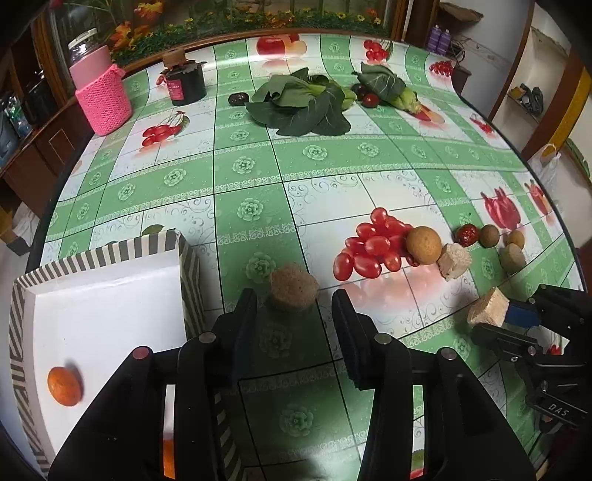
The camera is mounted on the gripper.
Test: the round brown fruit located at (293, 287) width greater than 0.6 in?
yep
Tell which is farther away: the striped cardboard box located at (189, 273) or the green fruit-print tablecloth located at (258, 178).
the green fruit-print tablecloth
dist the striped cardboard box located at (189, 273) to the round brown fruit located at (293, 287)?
6.0 cm
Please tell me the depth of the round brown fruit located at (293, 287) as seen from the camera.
13.0 cm
